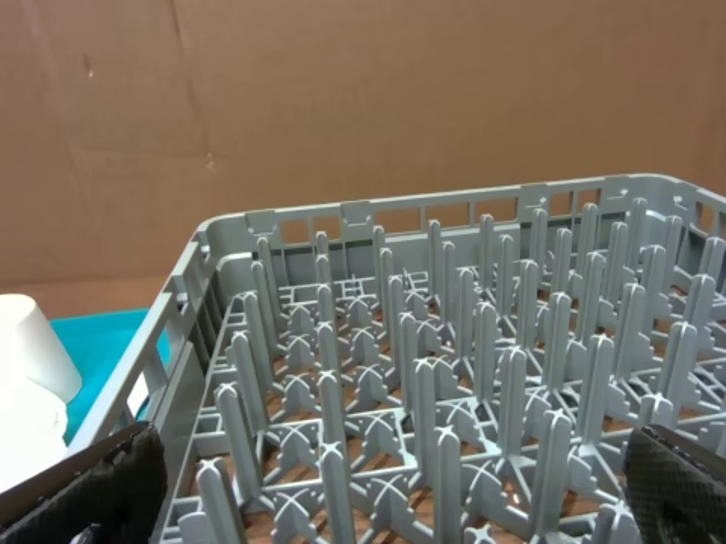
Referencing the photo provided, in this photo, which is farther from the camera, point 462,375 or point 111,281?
point 111,281

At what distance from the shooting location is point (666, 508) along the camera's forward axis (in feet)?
0.259

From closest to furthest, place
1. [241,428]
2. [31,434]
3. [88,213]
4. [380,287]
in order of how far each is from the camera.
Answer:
[241,428] < [31,434] < [380,287] < [88,213]

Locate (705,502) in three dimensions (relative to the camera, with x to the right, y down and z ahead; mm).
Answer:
(51, 34, 69)

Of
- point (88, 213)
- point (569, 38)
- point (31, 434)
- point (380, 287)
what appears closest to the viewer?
point (31, 434)

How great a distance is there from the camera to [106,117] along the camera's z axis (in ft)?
1.820

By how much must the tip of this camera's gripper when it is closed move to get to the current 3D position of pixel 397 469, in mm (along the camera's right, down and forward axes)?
(15, 85, 201)

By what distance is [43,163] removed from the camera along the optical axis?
0.575m

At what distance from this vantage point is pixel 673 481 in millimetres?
76

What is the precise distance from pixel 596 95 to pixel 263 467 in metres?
0.529

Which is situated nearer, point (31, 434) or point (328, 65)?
point (31, 434)

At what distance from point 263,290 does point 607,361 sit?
0.283 metres

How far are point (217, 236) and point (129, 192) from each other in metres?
0.193

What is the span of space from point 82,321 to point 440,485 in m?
0.418

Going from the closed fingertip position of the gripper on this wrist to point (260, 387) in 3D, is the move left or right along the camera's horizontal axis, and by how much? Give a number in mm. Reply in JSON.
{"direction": "left", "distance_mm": 77}

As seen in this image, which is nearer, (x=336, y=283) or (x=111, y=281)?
(x=336, y=283)

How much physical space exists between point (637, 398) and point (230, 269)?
0.364m

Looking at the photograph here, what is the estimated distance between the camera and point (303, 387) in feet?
1.192

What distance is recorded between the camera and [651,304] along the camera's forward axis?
435mm

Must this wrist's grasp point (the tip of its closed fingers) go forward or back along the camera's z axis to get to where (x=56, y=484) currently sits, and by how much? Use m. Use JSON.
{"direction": "back", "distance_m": 0.024}

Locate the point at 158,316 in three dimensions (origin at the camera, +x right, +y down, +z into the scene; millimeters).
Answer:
(-128, 28, 317)

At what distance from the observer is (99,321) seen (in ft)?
1.655

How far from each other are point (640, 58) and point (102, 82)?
0.598m

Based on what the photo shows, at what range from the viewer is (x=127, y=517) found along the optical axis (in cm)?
8.6

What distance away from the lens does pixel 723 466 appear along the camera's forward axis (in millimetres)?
69

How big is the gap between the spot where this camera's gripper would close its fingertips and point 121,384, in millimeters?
208

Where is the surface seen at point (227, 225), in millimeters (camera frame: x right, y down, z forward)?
(-127, -44, 474)
